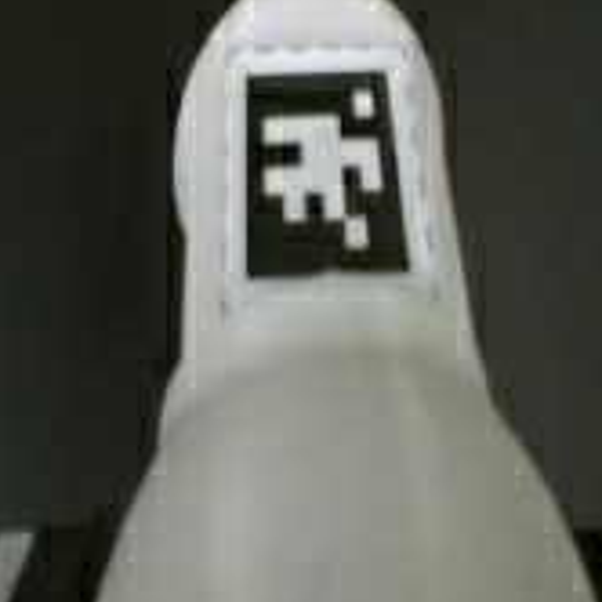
From where this photo was taken, how far away is point x=161, y=353?
Answer: 16.9 centimetres
Could you work out the distance between point x=114, y=516 and point x=103, y=135?
Answer: 6.3 centimetres
If I'm looking through this camera, how far away is point x=114, y=516?
Answer: 16.2 centimetres
